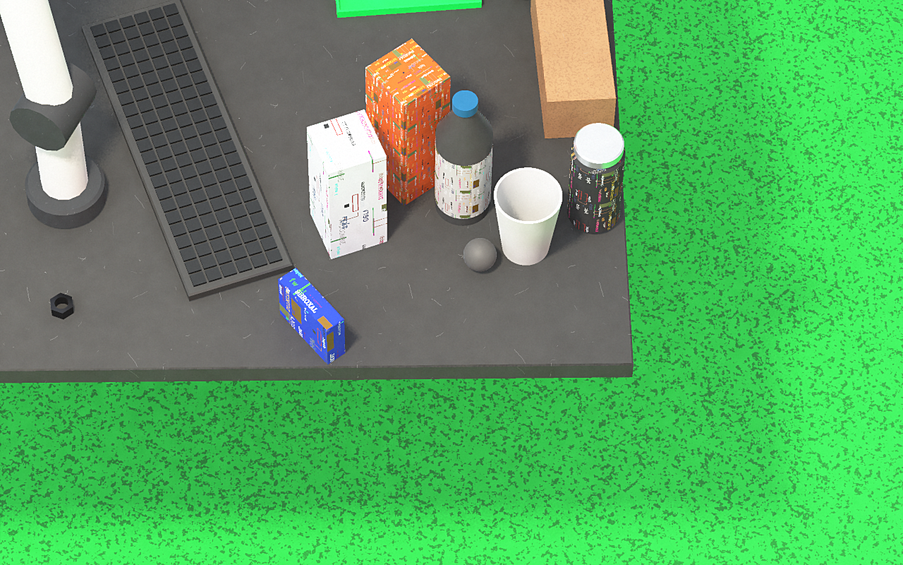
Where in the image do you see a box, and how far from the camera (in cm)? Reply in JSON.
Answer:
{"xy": [407, 116], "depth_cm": 379.5}

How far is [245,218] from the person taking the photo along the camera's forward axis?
390.7cm

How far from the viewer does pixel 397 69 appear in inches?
149.72

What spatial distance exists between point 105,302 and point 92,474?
708 millimetres

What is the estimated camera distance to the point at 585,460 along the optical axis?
4.539 meters

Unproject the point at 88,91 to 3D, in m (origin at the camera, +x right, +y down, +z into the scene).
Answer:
(-0.422, -0.222, 3.783)

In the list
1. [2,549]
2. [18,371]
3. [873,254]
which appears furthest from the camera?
[873,254]

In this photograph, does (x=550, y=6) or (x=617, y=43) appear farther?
(x=617, y=43)

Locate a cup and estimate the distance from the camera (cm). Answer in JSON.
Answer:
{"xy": [527, 213], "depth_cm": 390.3}

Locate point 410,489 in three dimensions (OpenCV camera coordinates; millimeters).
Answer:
(-56, 287, 4510)

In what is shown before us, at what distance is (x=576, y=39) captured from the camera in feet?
13.089

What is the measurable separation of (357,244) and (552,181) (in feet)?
0.812

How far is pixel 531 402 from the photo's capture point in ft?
15.062

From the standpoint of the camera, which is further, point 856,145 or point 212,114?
point 856,145

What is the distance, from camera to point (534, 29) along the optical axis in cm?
406.6

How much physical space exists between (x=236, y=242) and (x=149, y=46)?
1.050 ft

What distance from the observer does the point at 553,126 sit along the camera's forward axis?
13.053ft

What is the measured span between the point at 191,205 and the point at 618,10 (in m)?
1.252

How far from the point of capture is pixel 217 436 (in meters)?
4.554
